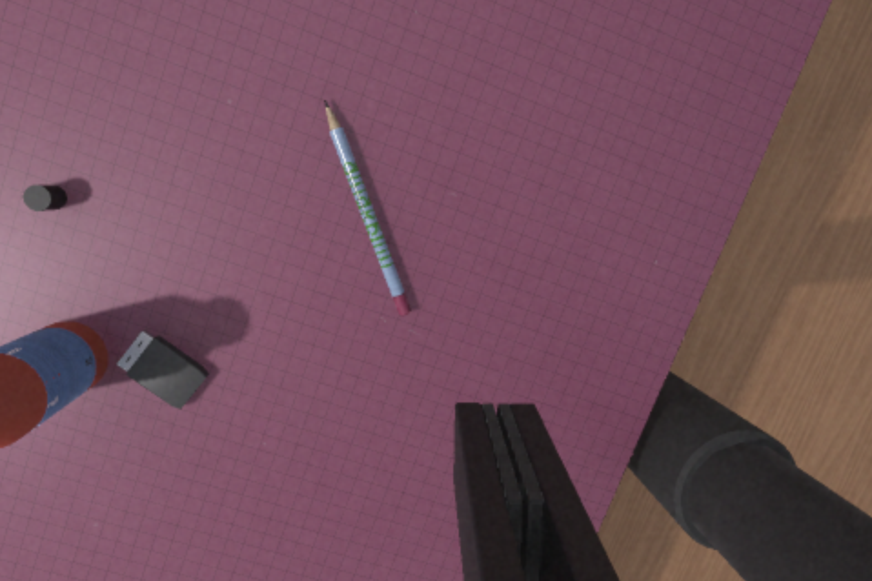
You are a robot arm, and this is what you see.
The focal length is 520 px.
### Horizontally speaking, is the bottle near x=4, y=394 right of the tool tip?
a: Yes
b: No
b

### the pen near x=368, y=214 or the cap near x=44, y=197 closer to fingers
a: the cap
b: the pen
b

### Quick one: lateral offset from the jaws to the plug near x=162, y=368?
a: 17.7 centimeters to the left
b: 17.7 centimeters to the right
a

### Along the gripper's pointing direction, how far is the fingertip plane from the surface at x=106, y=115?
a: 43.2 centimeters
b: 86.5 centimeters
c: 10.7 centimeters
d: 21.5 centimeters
d

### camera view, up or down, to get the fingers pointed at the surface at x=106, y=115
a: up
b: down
a

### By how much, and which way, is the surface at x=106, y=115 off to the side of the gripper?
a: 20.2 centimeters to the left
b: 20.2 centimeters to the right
a

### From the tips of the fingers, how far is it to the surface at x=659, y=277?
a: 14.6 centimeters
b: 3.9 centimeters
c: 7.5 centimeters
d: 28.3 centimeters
d

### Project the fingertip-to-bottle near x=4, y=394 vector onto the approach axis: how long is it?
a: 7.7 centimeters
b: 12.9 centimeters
b

